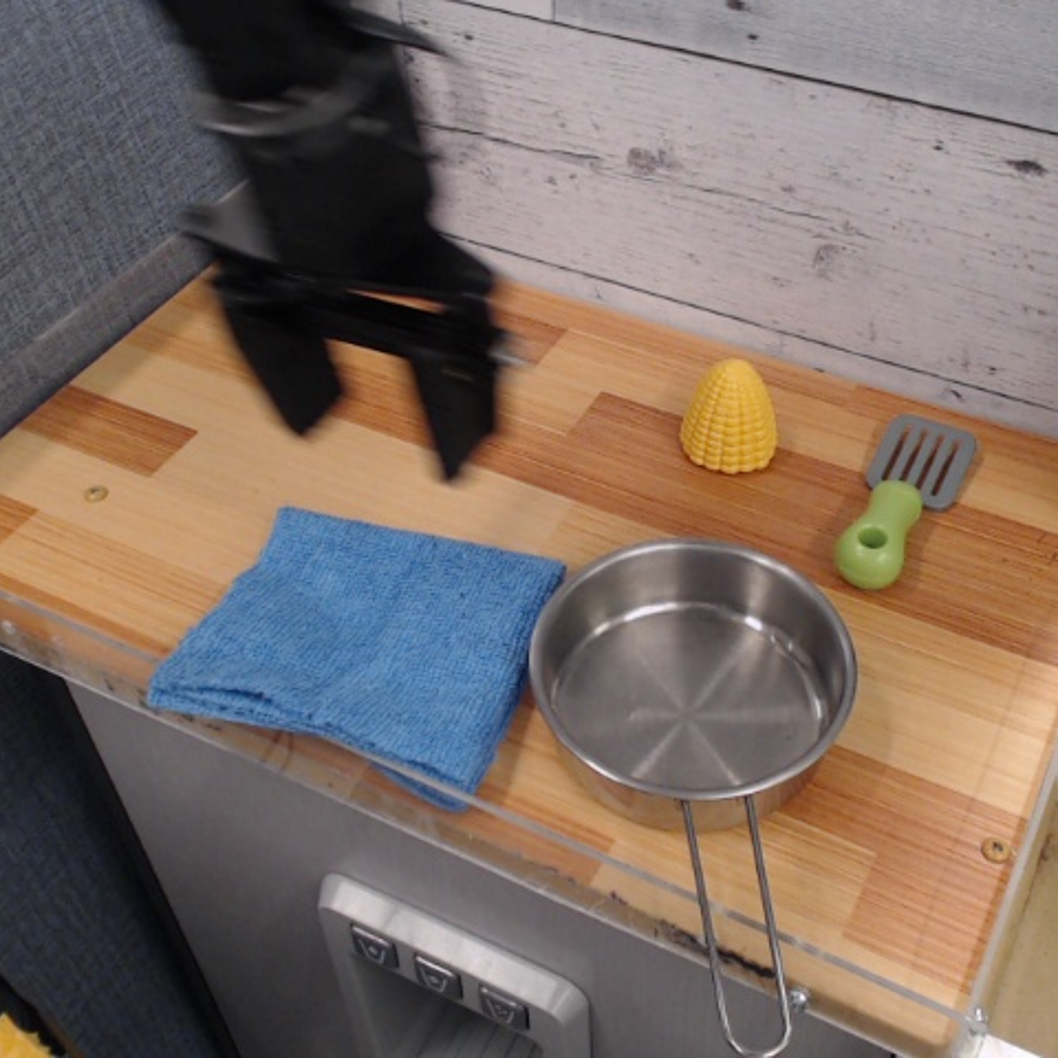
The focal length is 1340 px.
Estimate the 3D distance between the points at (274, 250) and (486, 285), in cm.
6.1
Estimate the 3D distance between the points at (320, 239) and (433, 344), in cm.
3.9
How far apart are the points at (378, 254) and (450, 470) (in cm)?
6.5
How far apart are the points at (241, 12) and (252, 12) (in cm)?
0.3
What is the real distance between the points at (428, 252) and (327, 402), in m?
0.08
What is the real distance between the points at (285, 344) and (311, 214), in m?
0.06
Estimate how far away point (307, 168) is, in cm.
32.6
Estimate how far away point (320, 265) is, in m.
0.35
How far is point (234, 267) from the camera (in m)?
0.38
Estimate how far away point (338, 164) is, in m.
0.33
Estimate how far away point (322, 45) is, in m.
0.31
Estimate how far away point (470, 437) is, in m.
0.39
